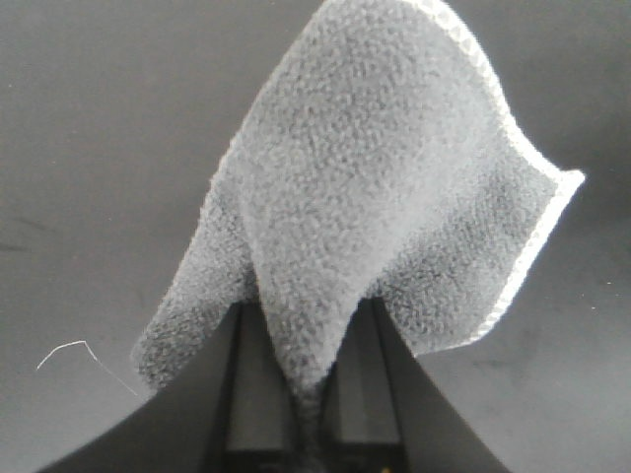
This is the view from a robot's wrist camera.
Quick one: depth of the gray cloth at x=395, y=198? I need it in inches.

4.1 in.

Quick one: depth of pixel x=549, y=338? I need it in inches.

13.9 in.

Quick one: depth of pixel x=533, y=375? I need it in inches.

13.6 in.

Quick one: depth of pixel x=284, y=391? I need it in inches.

3.3 in.

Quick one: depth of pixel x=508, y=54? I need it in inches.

16.4 in.

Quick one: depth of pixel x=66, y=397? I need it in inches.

13.3 in.

